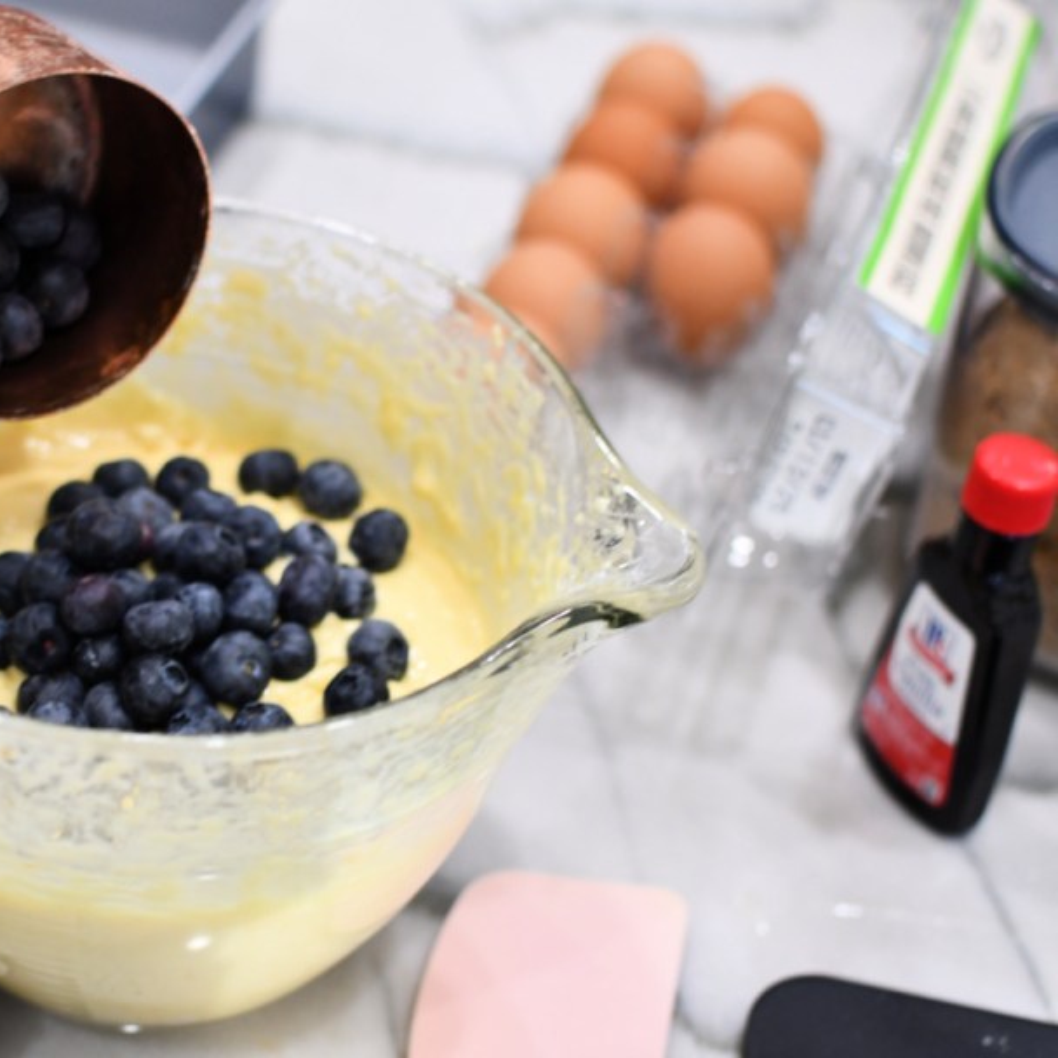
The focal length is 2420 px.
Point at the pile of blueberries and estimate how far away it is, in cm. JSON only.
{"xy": [155, 595], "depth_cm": 62.9}
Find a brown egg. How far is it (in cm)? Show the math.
Location: (709, 279)
Endpoints: (705, 366), (712, 202)
Apparent span = √((712 - 705)² + (366 - 202)²) = 164 px
Physical span ≈ 5.7 cm
Depth = focal length · physical span / apparent span = 2420 · 5.7 / 164 = 84.1 cm
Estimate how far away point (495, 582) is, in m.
0.675
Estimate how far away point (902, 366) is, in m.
0.711
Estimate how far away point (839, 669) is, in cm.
75.5
